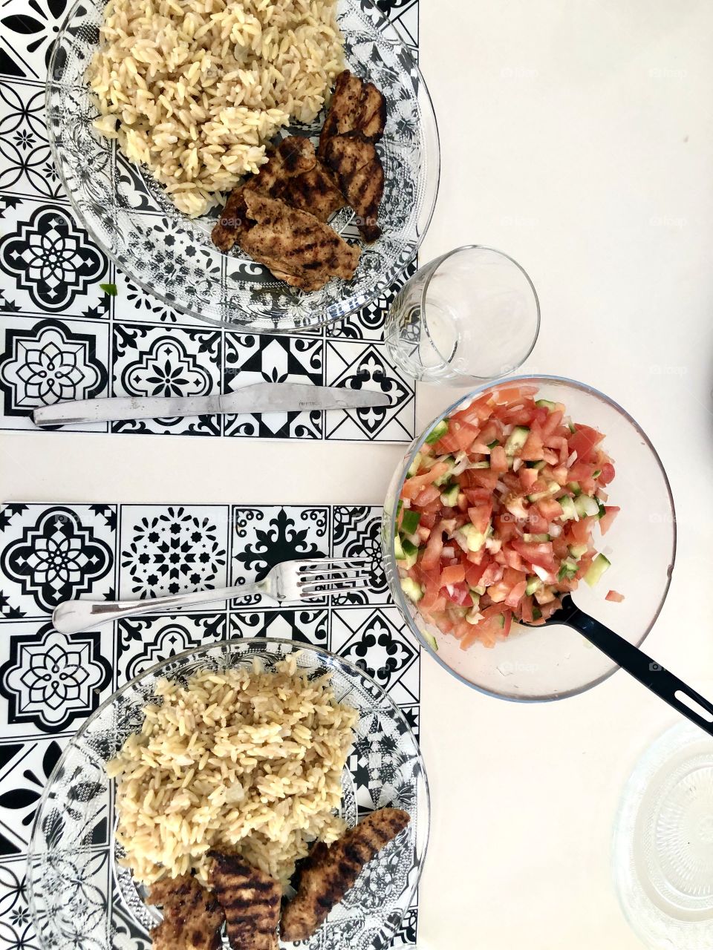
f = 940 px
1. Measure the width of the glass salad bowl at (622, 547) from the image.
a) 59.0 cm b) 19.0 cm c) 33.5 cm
b
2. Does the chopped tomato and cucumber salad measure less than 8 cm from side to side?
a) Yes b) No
b
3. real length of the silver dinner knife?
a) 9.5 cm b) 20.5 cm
b
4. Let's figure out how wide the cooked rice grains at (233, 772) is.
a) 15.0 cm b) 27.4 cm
a
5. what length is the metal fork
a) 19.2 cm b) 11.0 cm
a
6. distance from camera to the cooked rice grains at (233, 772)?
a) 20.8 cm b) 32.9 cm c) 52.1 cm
c
